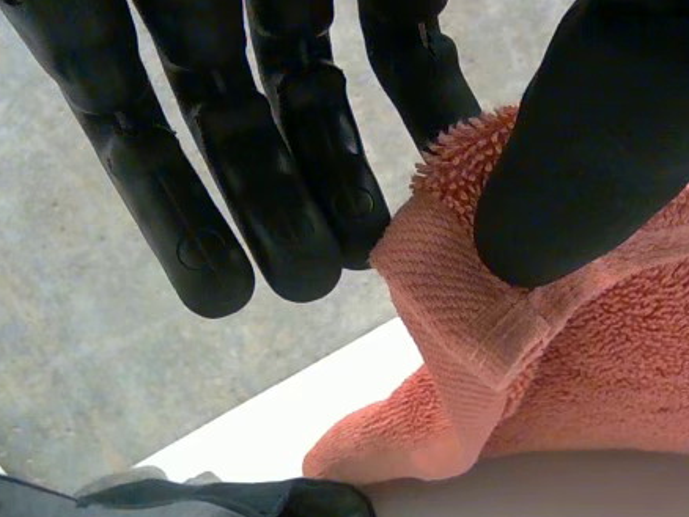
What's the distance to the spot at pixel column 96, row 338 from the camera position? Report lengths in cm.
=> 62.0 cm
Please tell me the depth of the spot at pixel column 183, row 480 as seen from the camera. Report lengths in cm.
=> 57.0 cm
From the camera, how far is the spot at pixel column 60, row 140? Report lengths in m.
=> 0.594 m
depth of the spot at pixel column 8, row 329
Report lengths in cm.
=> 60.1 cm
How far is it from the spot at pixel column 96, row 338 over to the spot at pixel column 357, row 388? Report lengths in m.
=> 0.267 m
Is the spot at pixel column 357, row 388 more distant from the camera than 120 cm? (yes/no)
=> no
